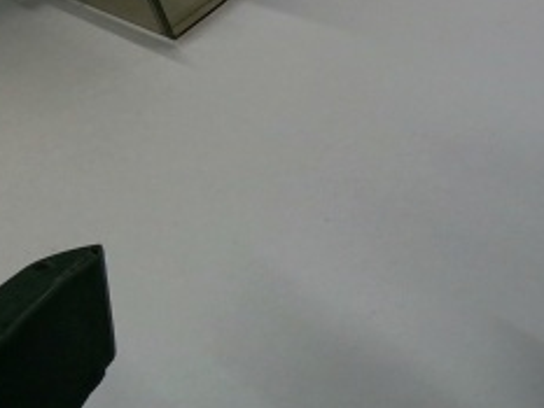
[request] Where along the depth axis is the point at (248, 178), counting from the camera?
[1] 7.7 cm
[2] 11.3 cm
[3] 16.5 cm
[4] 5.3 cm
[reply] 3
[request] Determine the distance from the point at (493, 334) to the point at (246, 360).
[1] 6.0 cm
[2] 11.8 cm
[3] 23.2 cm
[reply] 1
[request] What's the distance to the point at (246, 360) from the camera position?
[1] 12.6 cm
[2] 6.6 cm
[3] 24.0 cm
[reply] 1
[request] Depth-wise, which is further back, the point at (493, 334) or the point at (311, 47)?
[1] the point at (311, 47)
[2] the point at (493, 334)
[reply] 1
[request] From the camera's point of view, is the point at (419, 78) or the point at (232, 271) farther away?
[1] the point at (232, 271)
[2] the point at (419, 78)
[reply] 2
[request] How far is the point at (232, 271) located from the point at (311, 47)?
[1] 25.7 cm
[2] 16.3 cm
[3] 10.3 cm
[reply] 3
[request] please estimate depth for the point at (351, 217)
[1] 8.8 cm
[2] 14.6 cm
[reply] 2
[request] What's the 3D distance the point at (351, 217) to the point at (419, 78)?
[1] 2.9 cm
[2] 6.5 cm
[reply] 2
